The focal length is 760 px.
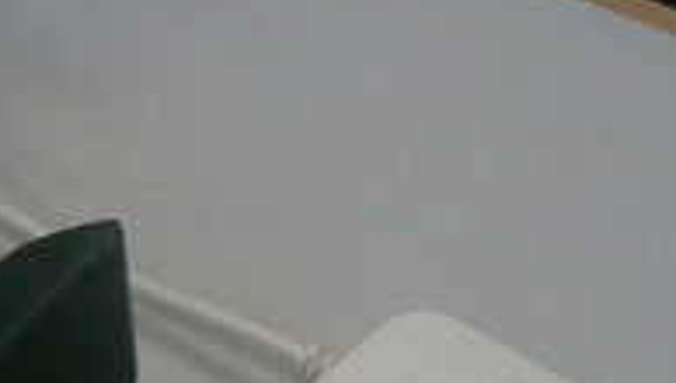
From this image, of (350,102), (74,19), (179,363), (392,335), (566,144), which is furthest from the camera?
(74,19)

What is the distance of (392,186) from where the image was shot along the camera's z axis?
345 millimetres

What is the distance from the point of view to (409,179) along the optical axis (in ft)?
1.15

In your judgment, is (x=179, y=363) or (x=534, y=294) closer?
(x=179, y=363)

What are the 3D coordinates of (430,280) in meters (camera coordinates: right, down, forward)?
(0.036, 0.035, 0.293)

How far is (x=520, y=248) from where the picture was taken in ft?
1.02

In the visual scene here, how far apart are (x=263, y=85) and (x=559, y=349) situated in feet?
0.75

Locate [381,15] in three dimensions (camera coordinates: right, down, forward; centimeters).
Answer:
(3.0, -12.0, 51.8)

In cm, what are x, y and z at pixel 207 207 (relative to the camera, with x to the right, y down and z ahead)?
(-5.5, 0.7, 32.7)

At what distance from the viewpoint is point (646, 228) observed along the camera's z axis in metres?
0.33

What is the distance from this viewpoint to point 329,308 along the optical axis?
10.99 inches

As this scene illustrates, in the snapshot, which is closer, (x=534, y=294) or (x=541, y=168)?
(x=534, y=294)

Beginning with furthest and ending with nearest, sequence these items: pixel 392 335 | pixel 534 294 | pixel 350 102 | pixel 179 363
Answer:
pixel 350 102
pixel 534 294
pixel 179 363
pixel 392 335

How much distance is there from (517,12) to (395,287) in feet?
1.03

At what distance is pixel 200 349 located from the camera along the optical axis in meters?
0.26

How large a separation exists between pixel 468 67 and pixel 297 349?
0.27 meters

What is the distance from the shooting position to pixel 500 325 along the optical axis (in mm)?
275

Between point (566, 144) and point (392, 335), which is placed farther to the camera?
point (566, 144)

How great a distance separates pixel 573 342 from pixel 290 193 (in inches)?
5.41

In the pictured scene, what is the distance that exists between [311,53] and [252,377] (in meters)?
0.25

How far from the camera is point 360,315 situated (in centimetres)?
27.6

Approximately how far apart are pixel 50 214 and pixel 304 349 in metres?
0.14

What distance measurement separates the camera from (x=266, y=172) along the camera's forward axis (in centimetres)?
35.2
